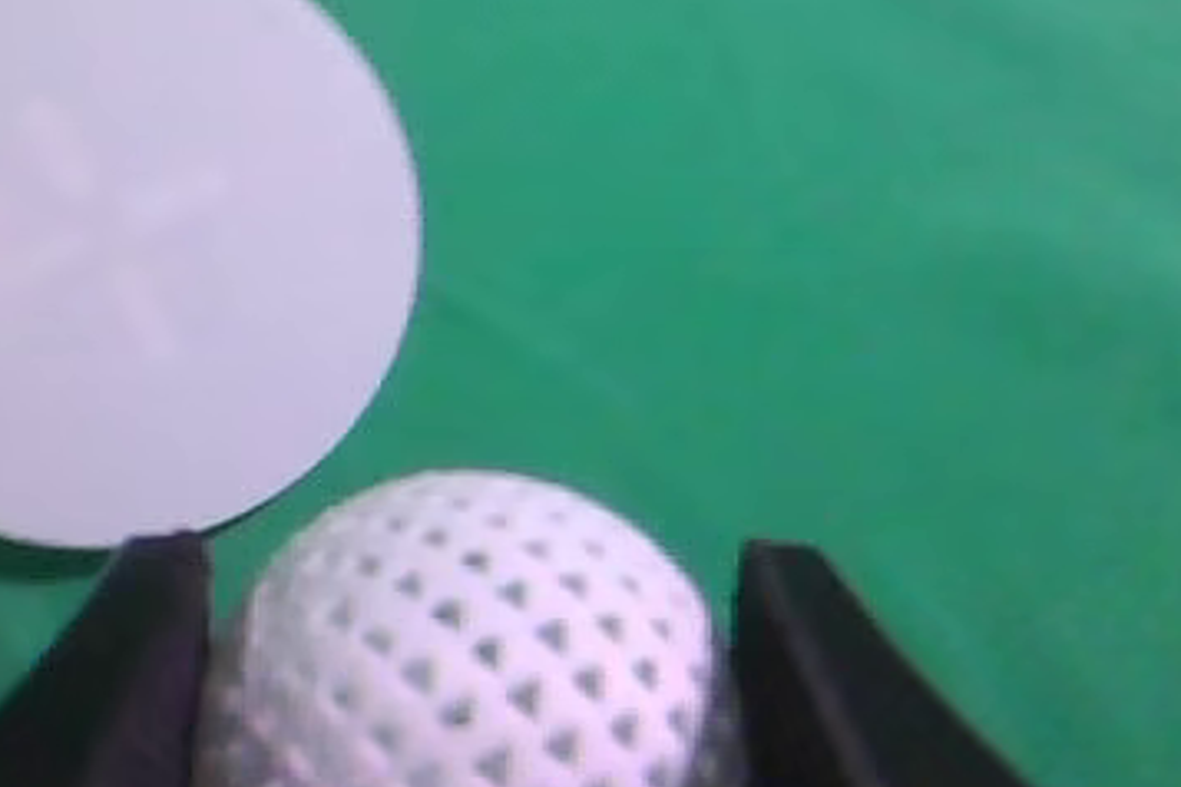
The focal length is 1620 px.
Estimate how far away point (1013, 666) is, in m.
0.298
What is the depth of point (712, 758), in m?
0.102
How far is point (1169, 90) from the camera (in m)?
0.306
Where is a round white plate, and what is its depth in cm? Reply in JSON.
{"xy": [97, 219], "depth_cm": 30.2}
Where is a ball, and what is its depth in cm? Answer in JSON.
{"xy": [471, 778], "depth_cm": 9.5}
